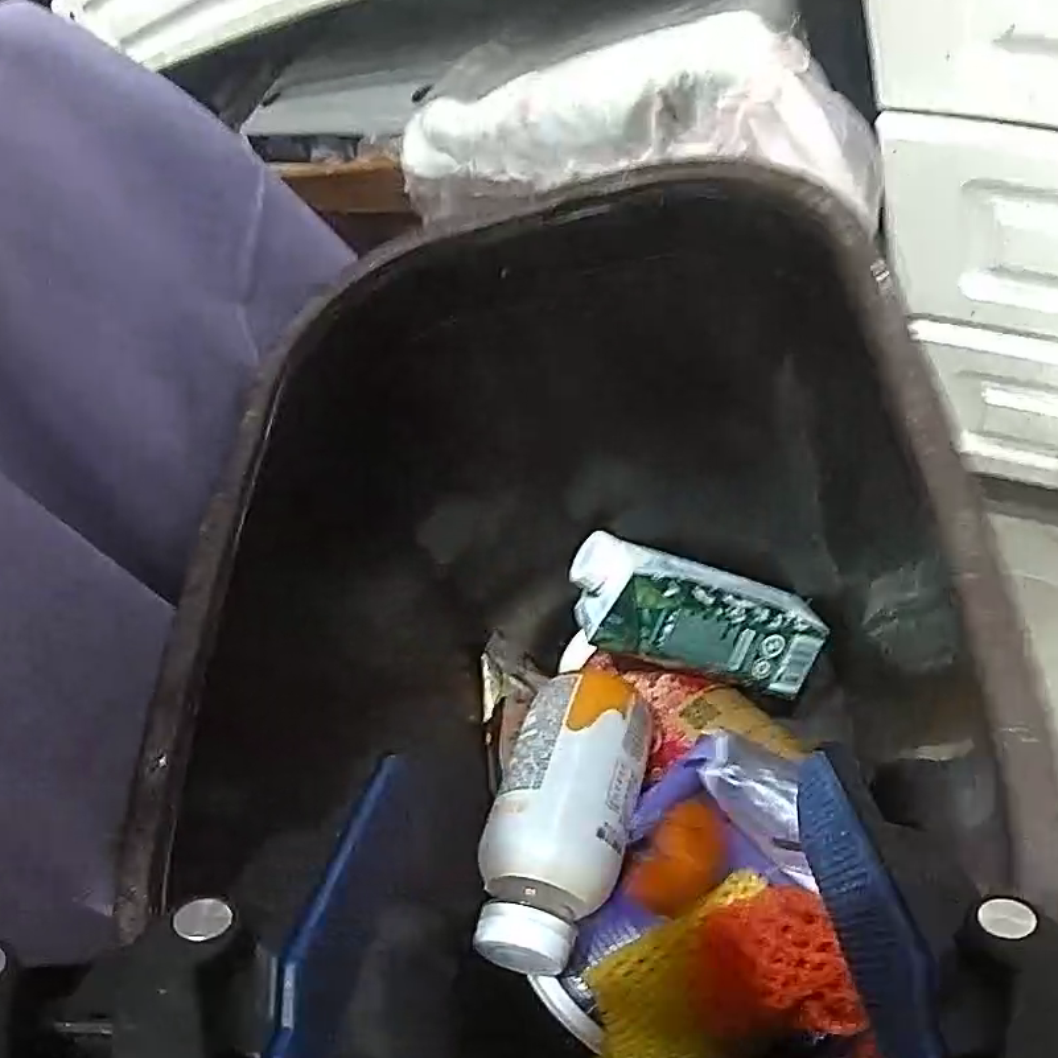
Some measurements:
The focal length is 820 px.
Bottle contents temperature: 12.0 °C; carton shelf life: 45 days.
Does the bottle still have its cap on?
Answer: Yes, a white cap is on the bottle.
Find the true width of the green carton @ <708, 620>. In mm, please. Leave out the unit.
Answer: 54
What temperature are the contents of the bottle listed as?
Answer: 12.0 °C
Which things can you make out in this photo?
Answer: A dark bin, a bottle, a carton, colourful netting and packaging, purple fabric, white drawers, a plastic-wrapped bundle and gripper fingers
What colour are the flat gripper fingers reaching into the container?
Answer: Dark blue
What's the minimum gripper opening that fits around the white bottle @ <563, 811> (mm)? Leave out the unit.
Answer: 60
